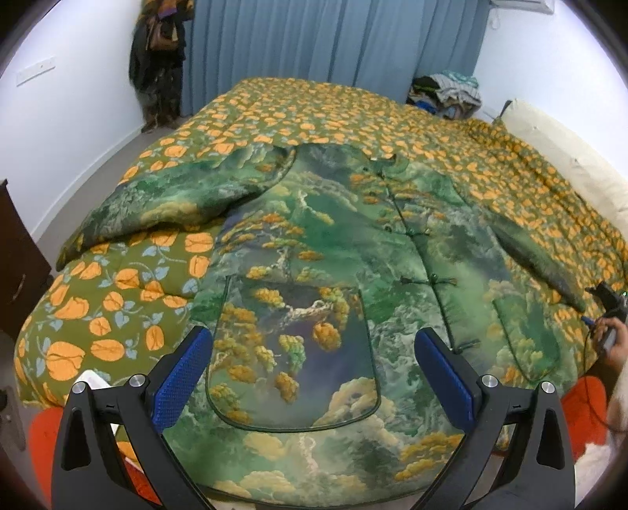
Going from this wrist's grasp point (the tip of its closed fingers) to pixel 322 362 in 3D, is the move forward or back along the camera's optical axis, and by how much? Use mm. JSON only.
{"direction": "forward", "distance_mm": 59}

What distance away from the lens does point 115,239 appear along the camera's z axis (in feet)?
0.93

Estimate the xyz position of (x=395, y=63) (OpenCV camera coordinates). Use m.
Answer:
(0.808, -1.854, 1.622)

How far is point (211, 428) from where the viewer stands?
13.8 centimetres

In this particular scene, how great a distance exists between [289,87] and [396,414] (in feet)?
4.73

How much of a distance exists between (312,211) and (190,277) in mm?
188

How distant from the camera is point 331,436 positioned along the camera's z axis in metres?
0.14

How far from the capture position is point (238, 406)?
0.15 meters

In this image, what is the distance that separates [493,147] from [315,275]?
4.899 feet

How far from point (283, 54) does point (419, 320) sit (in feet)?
7.93

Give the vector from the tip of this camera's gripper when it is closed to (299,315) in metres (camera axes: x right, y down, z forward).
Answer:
(-0.010, 0.017, 0.092)

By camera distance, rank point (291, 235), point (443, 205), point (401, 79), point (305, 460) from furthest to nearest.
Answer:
point (401, 79), point (443, 205), point (291, 235), point (305, 460)

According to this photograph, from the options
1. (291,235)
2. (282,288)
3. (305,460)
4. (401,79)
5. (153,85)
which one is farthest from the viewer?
(401,79)

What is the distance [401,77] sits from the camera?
1.71 metres

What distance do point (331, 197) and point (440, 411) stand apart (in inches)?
12.92

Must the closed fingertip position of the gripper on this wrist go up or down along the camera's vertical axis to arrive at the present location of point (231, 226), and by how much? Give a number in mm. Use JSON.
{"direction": "up", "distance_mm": 80}

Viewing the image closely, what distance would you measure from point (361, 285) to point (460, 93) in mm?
2577

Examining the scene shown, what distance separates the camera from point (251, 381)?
0.556 ft

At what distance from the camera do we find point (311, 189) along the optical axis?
0.38m

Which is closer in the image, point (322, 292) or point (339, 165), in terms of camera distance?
point (322, 292)

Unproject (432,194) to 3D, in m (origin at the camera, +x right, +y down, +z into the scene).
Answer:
(0.258, -0.136, 0.450)

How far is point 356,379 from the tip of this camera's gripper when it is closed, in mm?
90

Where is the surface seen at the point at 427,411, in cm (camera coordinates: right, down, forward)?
(10.1, 13.0, 16.0)

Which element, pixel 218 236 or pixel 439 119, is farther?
pixel 439 119

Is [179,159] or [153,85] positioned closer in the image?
[179,159]

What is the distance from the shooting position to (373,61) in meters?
1.64

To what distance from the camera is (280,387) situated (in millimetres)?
169
